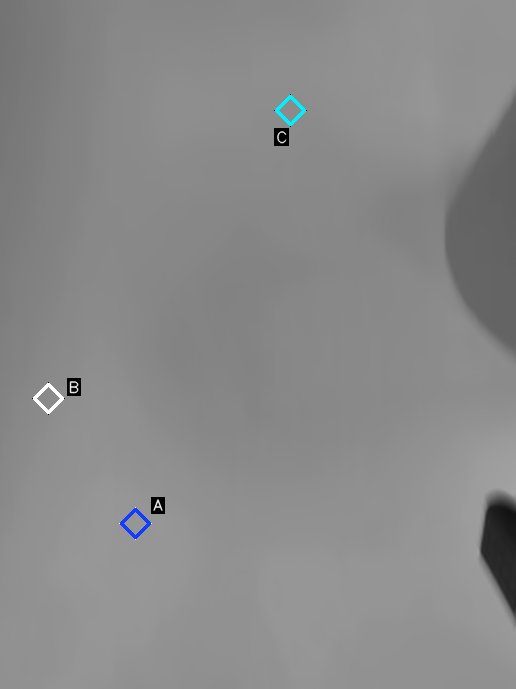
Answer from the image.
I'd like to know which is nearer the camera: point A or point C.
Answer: point A
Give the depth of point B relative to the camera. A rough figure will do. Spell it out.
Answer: forty centimetres
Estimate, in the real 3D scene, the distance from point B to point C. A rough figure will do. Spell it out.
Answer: twenty-three centimetres
